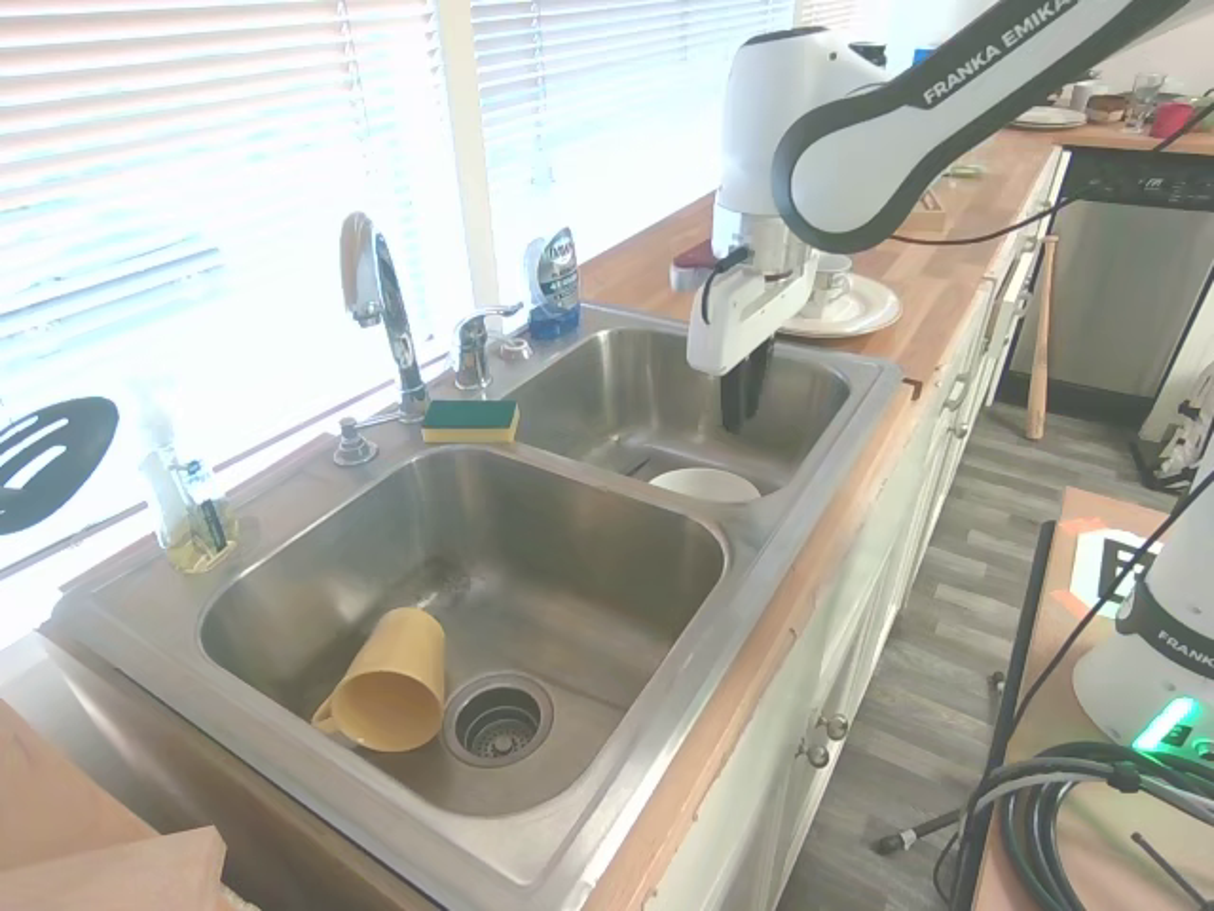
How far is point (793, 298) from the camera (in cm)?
73.5
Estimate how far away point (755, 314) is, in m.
0.667
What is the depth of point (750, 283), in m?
0.635
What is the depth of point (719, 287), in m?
0.619
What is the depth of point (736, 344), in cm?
65.2
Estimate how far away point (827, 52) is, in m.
0.558
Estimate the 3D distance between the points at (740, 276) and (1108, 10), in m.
0.292
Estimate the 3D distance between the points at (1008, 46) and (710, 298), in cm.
25.7
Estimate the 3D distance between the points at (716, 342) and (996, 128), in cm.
24.9
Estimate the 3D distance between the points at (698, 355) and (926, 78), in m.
0.263
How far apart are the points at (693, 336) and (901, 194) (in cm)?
20.5
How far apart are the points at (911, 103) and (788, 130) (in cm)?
12.9
